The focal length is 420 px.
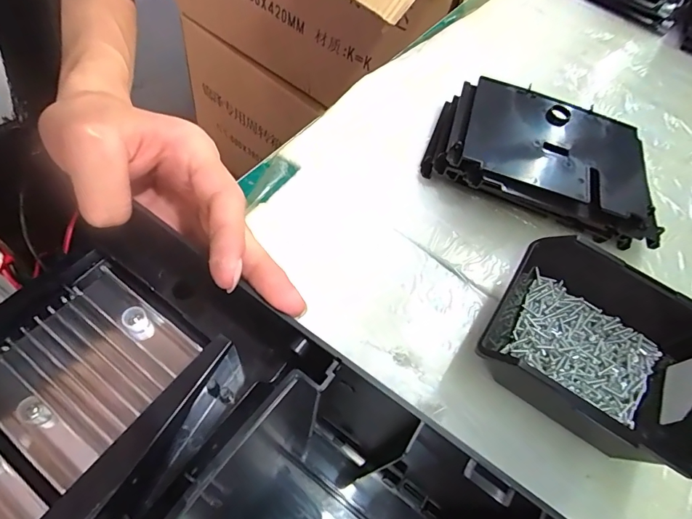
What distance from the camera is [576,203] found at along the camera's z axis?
344 mm

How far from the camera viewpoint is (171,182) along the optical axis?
20.2 cm

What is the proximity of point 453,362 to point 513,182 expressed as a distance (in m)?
0.158

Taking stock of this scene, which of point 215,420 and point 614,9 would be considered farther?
point 614,9

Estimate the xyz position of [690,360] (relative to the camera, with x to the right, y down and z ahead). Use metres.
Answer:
(0.235, 0.069, 0.287)

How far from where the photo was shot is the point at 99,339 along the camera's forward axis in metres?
0.195

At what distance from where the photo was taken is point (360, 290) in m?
0.341

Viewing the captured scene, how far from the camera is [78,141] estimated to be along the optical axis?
6.79 inches

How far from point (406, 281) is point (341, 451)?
13.9 cm

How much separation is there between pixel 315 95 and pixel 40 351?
758 mm

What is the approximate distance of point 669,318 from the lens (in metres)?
0.296

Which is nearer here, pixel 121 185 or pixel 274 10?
pixel 121 185

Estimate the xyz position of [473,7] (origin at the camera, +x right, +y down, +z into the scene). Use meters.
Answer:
(0.188, -0.371, 0.618)

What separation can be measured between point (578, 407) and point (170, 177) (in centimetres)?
25.5

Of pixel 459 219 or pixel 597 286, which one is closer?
pixel 597 286

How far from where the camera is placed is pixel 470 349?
1.039 feet

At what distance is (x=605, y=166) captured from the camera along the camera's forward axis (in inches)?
15.85

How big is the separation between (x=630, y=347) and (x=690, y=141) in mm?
329

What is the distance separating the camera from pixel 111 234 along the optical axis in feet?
0.699

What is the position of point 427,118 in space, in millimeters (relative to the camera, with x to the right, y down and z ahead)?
(89, -154, 456)

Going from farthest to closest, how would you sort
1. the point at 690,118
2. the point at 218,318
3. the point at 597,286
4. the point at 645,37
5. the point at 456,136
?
the point at 645,37
the point at 690,118
the point at 456,136
the point at 597,286
the point at 218,318

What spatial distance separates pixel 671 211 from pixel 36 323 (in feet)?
1.747

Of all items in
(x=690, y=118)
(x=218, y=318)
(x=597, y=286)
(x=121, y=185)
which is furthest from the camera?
(x=690, y=118)
